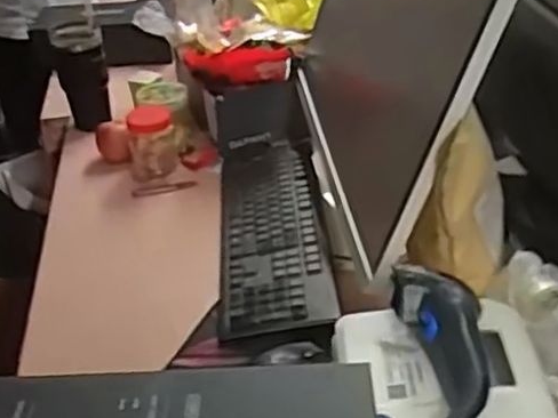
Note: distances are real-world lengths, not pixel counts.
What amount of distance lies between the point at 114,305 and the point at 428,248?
474mm

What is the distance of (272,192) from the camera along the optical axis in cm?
113.5

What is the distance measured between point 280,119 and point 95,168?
1.018 feet

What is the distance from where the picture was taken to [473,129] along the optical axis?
27.57 inches

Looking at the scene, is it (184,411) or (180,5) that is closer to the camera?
(184,411)

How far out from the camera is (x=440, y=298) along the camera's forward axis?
2.251 feet

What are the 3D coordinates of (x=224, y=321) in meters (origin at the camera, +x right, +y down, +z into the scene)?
(-0.065, 0.136, 0.923)

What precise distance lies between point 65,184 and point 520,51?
0.72m

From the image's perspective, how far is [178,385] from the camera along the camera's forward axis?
0.48 meters

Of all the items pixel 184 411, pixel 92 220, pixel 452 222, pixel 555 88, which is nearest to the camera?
pixel 184 411

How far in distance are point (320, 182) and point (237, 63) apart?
25.8 cm

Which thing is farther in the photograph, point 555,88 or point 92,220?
point 92,220

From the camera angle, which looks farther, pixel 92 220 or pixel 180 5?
pixel 180 5

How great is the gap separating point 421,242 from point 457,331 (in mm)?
182

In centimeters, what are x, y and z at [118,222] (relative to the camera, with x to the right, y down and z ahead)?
(-24.5, 2.1, 117.2)

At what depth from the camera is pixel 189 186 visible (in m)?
1.21

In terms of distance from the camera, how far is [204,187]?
3.944 ft

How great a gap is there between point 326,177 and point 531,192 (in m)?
0.27

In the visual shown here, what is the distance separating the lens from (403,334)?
729mm

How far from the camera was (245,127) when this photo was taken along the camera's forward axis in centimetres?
126.5

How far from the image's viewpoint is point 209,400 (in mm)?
466

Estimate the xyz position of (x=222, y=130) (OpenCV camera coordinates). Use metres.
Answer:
(-0.093, -0.127, 1.271)

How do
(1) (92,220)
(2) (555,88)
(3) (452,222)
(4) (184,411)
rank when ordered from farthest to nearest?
(1) (92,220), (2) (555,88), (3) (452,222), (4) (184,411)
